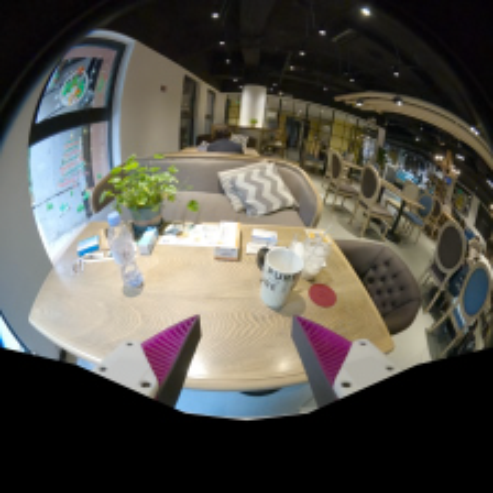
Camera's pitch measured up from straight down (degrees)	54
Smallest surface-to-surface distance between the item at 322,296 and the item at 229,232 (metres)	0.243
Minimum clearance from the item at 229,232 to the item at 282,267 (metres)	0.096
